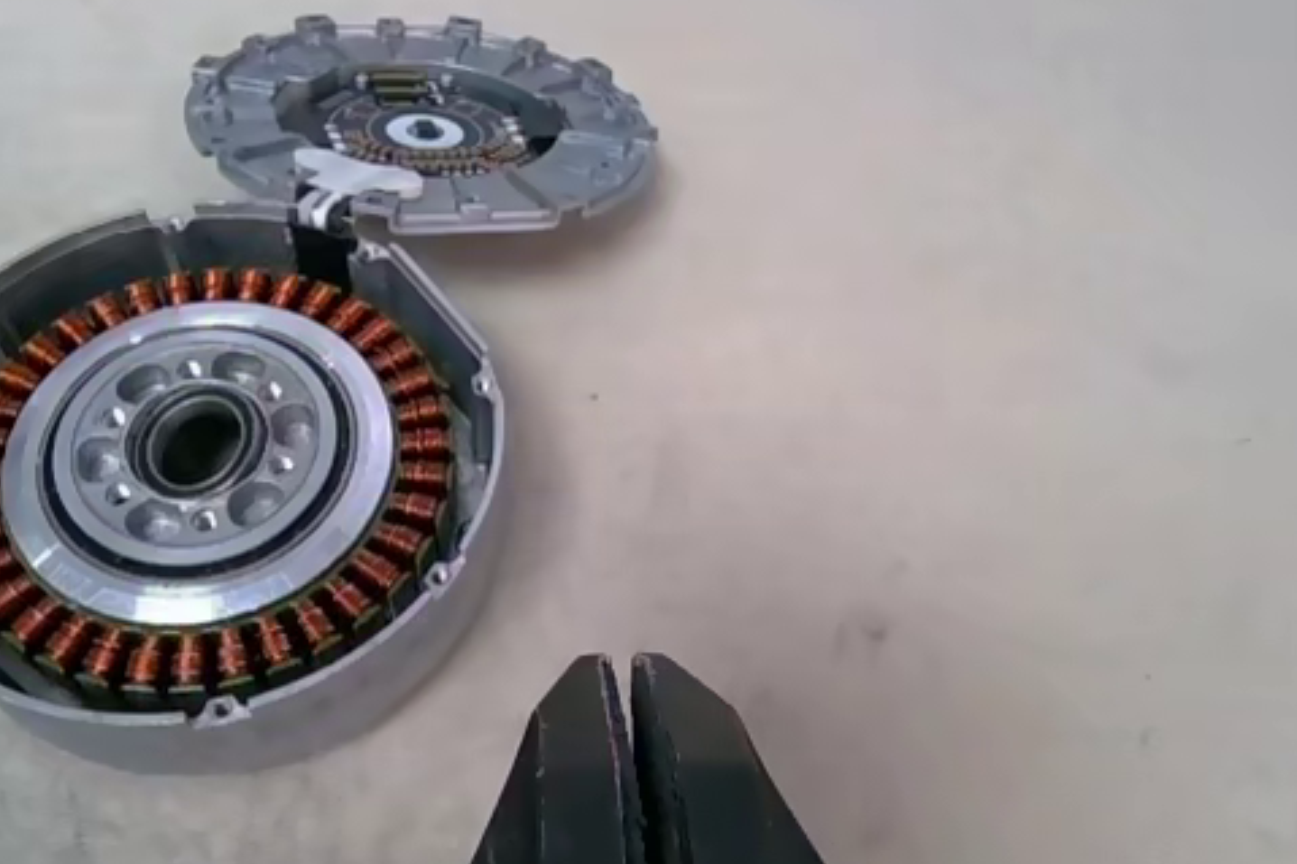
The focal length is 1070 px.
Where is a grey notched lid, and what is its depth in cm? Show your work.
Position in the image: (518, 136)
Endpoints: (188, 125), (651, 125)
Span in the image = 651 - 188 = 463 px
True span ≈ 9.0 cm
Depth = focal length · true span / span in the image = 1070 · 9.0 / 463 = 20.8 cm
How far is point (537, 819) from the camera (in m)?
0.074
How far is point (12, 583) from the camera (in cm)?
13.9
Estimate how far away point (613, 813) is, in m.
0.074
